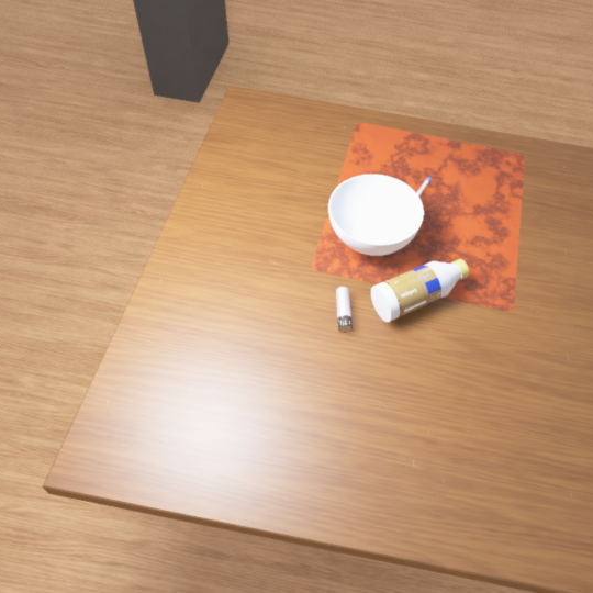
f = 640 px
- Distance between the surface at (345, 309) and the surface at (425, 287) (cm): 12 cm
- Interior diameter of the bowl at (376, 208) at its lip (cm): 15 cm
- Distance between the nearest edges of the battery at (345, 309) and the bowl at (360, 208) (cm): 6 cm
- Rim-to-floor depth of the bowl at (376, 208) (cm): 7 cm
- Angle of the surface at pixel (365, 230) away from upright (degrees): 90 degrees
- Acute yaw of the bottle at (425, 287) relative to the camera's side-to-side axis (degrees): 27 degrees
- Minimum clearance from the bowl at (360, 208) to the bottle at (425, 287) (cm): 4 cm
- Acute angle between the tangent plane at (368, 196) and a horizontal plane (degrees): 59 degrees
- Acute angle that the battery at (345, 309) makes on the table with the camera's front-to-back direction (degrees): 1 degree
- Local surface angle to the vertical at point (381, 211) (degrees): 45 degrees
